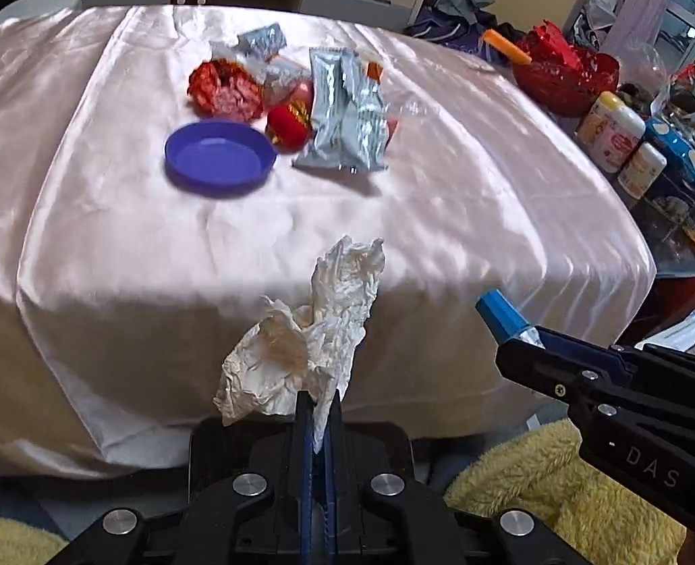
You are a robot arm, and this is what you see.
* **viewer distance to point 323,281:** 15.1 centimetres.
* **farther from camera (point 482,20 vs the crumpled white tissue at 311,329):** Point 482,20.
* **distant one of point 590,372, point 308,445:** Point 590,372.
* **point 262,5 camera distance:** 143.8 centimetres.
* **distance camera to point 231,125:** 29.1 centimetres.
